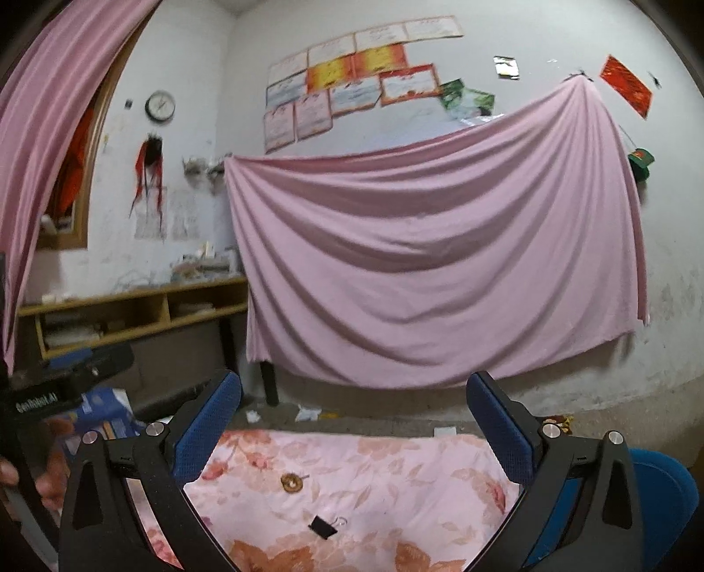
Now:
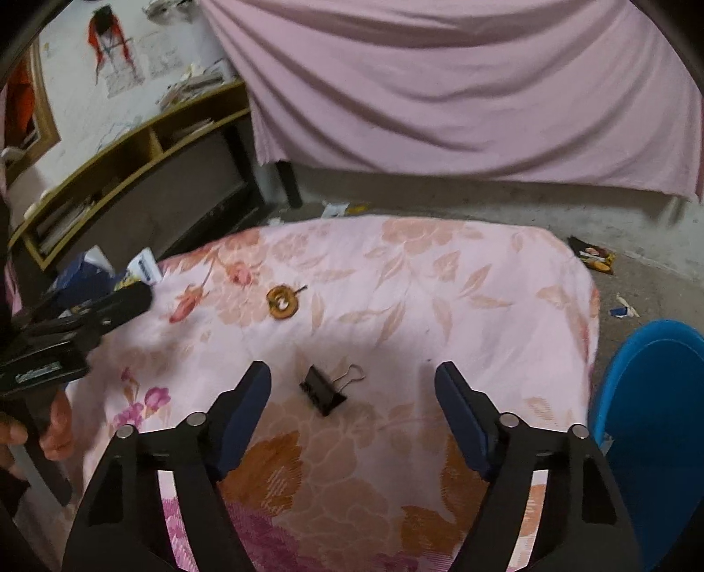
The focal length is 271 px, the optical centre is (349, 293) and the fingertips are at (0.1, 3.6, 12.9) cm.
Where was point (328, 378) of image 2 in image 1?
[326, 522]
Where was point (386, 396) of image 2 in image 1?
[360, 530]
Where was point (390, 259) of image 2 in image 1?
[362, 463]
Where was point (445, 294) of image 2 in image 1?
[395, 481]
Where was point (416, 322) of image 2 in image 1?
[377, 496]
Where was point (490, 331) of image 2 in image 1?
[420, 497]
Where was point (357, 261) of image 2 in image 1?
[342, 463]
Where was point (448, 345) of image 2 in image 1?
[395, 506]
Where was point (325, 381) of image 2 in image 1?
[325, 523]
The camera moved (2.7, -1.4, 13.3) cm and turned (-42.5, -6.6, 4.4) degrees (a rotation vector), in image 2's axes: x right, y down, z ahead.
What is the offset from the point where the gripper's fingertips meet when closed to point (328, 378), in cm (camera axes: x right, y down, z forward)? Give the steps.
Same point in image 1: (326, 522)
Lens distortion: too large to triangulate
Estimated depth ≈ 14.6 cm
Right of the camera ≈ -1.1 cm
Down from the camera ≈ 4.8 cm
Offset = (right, down, depth) − fingertips = (-1.1, 4.8, 14.6) − (0.1, 3.6, 12.9) = (-1.2, 1.2, 1.7) cm
Would closing now pinch that exact spot? maybe
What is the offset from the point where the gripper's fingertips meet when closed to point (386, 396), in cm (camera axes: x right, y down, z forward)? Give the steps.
Same point in image 1: (360, 530)
Lens distortion: too large to triangulate
Estimated depth ≈ 12.9 cm
Right of the camera ≈ 1.9 cm
Down from the camera ≈ 5.2 cm
Offset = (right, down, depth) − fingertips = (1.9, 5.2, 12.9) − (0.1, 3.6, 12.9) = (1.8, 1.6, 0.0) cm
Would closing now pinch that exact spot? maybe
